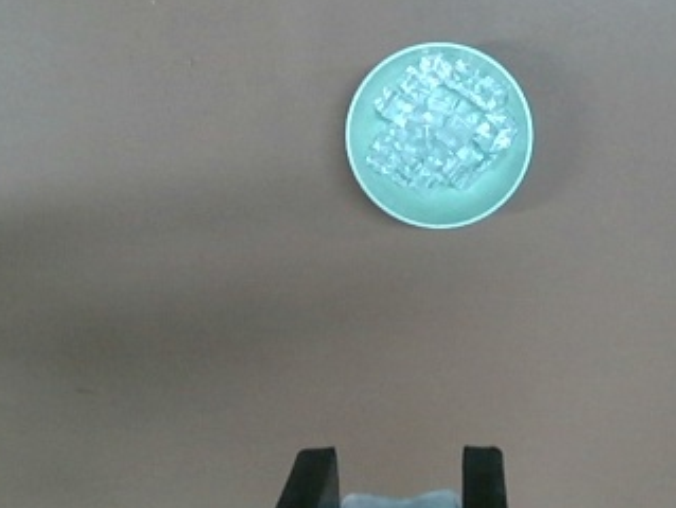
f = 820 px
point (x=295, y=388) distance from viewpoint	70.5 cm
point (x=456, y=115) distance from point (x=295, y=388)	26.8 cm
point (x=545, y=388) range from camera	67.2 cm
